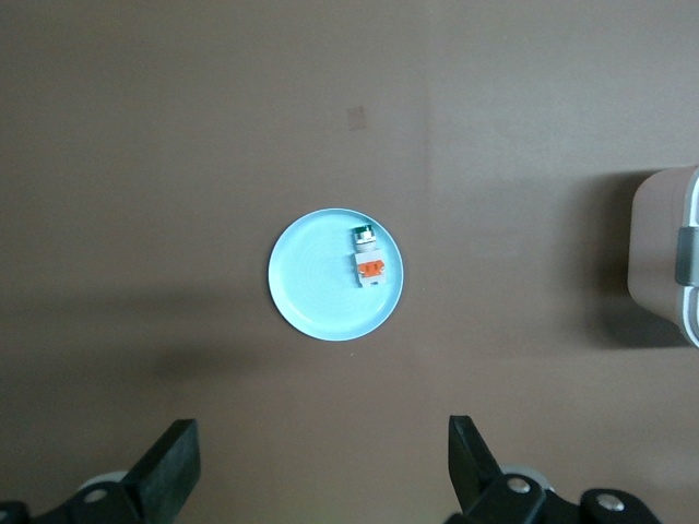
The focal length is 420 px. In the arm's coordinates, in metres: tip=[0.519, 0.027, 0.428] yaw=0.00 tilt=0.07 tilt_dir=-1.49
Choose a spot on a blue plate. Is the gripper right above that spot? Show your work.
Blue plate: at (319, 295)
Going straight down, the gripper lands at: (344, 263)
Offset right in the image ~ -0.036 m
Offset up in the image ~ -0.045 m
Image right, in the arm's axes = (cos(yaw), sin(yaw)) = (cos(0.00), sin(0.00)) = (1.000, 0.000)
Image up, in the arm's axes = (-sin(yaw), cos(yaw)) = (0.000, 1.000)
Move = offset right * image right + offset up * image up = -0.036 * (1.000, 0.000) + (-0.045) * (0.000, 1.000) = (-0.036, -0.045) m
New position = tip + move = (0.519, 0.027) + (-0.036, -0.045) = (0.483, -0.018) m
Length of the move = sqrt((-0.036)**2 + (-0.045)**2) = 0.058 m
Lined up (within 0.02 m)? 0.058 >= 0.02, so no
